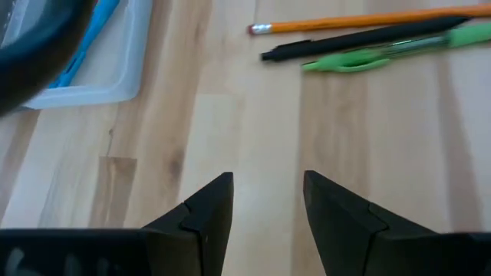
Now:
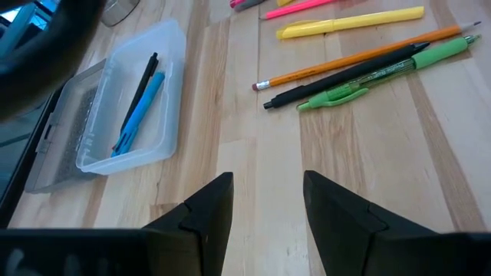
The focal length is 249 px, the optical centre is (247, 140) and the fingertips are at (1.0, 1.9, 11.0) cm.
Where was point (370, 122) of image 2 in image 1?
[385, 100]
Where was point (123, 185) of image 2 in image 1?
[63, 126]
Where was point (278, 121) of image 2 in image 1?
[275, 78]
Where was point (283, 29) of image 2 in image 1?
out of view
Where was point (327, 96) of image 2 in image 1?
[340, 59]
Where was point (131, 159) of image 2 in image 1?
[77, 95]
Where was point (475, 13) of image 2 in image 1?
out of view
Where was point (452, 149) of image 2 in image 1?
[467, 145]
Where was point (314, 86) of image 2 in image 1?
[326, 43]
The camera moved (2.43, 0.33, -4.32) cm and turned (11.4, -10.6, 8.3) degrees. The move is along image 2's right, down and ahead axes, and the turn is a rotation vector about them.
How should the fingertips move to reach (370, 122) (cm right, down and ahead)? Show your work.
Match in image 1: (385, 100)
Lens distortion: small
Without the rotation = (385, 100) rotated by (-11.4, 10.6, -8.3) degrees = (444, 123)
Parallax in x = 444 − 370 = 74 px
Pixels from centre = 444 − 247 = 197 px
Depth = (focal length × move right − pixels from centre × move ahead) / parallax = (249 × 2.43 − 197 × (-4.32)) / 74 = (605.07 − (-851.04)) / 74 = 1456.11 / 74 = 19.7 cm
Right of the camera = (x − centre x) × depth / focal length = (370 − 247) × 19.7 / 249 = 9.7 cm
Down from the camera = (y − centre y) × depth / focal length = (122 − 140) × 19.7 / 249 = -1.4 cm
From the fingertips = (right, down, depth) − fingertips = (9.7, -1.4, 19.7) − (1.0, 1.9, 11.0) = (8.7, -3.3, 8.7) cm
Would closing now pinch that exact spot? no
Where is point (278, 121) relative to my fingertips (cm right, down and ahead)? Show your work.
Match in image 1: (275, 78)
Lens distortion: small
Without the rotation = (275, 78) rotated by (-11.4, 10.6, -8.3) degrees = (316, 121)
Parallax in x = 316 − 278 = 38 px
Pixels from centre = 316 − 247 = 69 px
Depth = (focal length × move right − pixels from centre × move ahead) / parallax = (249 × 2.43 − 69 × (-4.32)) / 38 = (605.07 − (-298.08)) / 38 = 903.15 / 38 = 23.8 cm
Right of the camera = (x − centre x) × depth / focal length = (278 − 247) × 23.8 / 249 = 3.0 cm
Down from the camera = (y − centre y) × depth / focal length = (121 − 140) × 23.8 / 249 = -1.8 cm
From the fingertips = (right, down, depth) − fingertips = (3.0, -1.8, 23.8) − (1.0, 1.9, 11.0) = (2.0, -3.7, 12.8) cm
Would closing now pinch that exact spot? no
